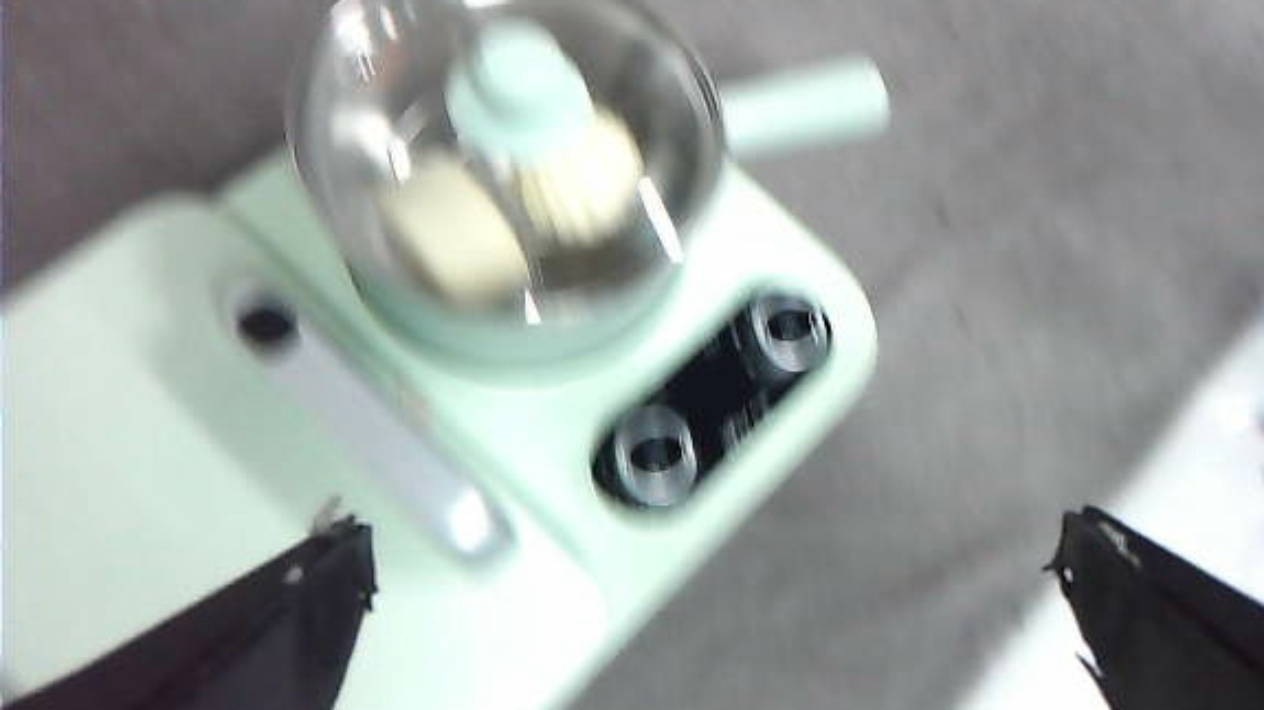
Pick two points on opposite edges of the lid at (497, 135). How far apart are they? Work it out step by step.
True size ≈ 15.3 cm
Edge pixels: (301, 72), (703, 202)
Apparent size = √((703 - 301)² + (202 - 72)²) = 422 px
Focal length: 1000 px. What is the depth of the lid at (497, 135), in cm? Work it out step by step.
Depth = focal length × true size / apparent size = 1000 × 15.3 / 422 = 36.3 cm
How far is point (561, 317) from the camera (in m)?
0.35
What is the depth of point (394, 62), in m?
0.38
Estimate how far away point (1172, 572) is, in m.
0.10
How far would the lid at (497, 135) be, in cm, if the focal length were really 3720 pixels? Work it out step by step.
Depth = focal length × true size / apparent size = 3720 × 15.3 / 422 = 134.9 cm
